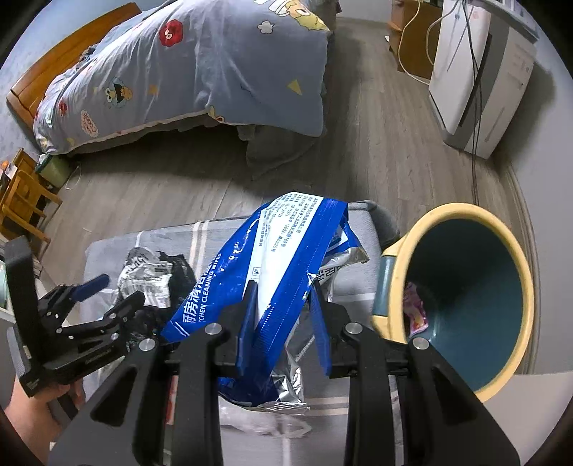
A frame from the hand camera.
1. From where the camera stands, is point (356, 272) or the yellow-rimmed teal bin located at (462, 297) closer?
point (356, 272)
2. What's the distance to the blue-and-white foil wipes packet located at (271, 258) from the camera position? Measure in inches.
roughly 4.9in
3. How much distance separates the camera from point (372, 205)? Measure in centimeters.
roughly 30.7cm
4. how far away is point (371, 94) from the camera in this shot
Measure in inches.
roughly 30.1in
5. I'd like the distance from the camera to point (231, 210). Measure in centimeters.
roughly 58.8cm
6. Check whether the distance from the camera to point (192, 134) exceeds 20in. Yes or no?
yes
